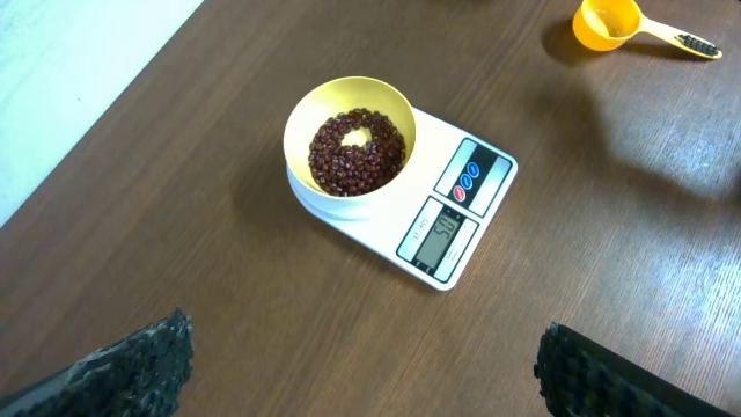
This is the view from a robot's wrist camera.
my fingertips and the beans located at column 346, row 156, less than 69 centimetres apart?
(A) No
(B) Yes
(B)
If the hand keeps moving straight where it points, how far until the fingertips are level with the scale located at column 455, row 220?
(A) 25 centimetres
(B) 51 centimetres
(A)
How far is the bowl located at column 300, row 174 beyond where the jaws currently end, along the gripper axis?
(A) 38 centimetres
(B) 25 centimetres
(B)
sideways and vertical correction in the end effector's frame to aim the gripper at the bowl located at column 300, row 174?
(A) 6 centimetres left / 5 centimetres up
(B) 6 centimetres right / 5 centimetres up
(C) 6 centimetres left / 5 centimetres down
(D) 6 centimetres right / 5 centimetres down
(C)
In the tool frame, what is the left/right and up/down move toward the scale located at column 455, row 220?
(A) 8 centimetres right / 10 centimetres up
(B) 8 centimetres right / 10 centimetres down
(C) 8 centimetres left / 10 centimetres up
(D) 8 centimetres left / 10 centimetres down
(B)
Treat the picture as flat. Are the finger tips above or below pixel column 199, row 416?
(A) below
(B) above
(B)
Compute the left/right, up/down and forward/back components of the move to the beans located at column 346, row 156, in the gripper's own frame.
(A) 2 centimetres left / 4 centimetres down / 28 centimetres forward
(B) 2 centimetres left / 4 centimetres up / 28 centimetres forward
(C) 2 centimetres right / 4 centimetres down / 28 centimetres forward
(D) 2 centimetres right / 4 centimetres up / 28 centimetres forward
(A)
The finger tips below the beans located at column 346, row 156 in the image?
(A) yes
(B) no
(A)
